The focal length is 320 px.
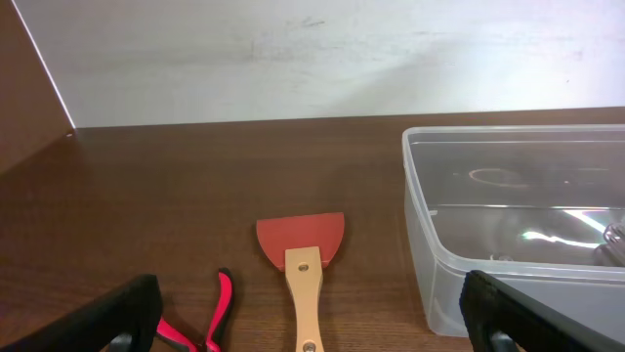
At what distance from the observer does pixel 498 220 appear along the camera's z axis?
0.35 metres

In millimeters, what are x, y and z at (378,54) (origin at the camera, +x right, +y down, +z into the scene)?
(113, -213, 552)

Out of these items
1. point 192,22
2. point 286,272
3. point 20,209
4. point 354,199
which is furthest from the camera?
point 192,22

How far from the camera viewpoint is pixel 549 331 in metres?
0.06

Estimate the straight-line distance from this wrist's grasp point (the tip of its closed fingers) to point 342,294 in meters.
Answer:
0.21

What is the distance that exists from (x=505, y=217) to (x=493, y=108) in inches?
12.66

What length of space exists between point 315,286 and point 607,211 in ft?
1.09

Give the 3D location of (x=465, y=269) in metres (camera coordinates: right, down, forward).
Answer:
(0.087, 0.053, 0.180)

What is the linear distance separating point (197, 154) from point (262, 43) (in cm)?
22.3

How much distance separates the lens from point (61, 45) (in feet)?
1.91

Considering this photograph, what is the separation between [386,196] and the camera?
0.40 metres

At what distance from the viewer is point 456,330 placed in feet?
0.75

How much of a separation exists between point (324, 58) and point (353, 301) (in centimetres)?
42.8

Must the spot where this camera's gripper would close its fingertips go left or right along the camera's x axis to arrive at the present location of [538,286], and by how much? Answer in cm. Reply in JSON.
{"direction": "right", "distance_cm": 12.8}

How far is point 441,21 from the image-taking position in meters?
0.52

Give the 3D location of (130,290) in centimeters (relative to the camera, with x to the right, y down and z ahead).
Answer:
(-4.7, 2.9, 8.1)

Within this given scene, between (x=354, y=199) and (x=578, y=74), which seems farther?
(x=578, y=74)

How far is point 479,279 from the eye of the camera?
0.09 m

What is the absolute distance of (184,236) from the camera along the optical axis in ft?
1.21

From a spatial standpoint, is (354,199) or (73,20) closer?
(354,199)

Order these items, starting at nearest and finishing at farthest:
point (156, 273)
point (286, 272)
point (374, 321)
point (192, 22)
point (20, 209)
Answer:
point (374, 321)
point (286, 272)
point (156, 273)
point (20, 209)
point (192, 22)

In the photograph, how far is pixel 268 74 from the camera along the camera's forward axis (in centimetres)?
58.6

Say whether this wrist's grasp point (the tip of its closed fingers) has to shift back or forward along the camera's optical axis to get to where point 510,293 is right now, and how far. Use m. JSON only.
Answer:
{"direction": "back", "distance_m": 0.020}

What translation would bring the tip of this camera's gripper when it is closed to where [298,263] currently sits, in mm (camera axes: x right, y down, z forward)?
(-13, 48, 205)

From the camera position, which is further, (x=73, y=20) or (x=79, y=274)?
(x=73, y=20)

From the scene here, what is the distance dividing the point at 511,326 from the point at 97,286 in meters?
0.36

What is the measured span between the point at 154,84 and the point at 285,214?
419 millimetres
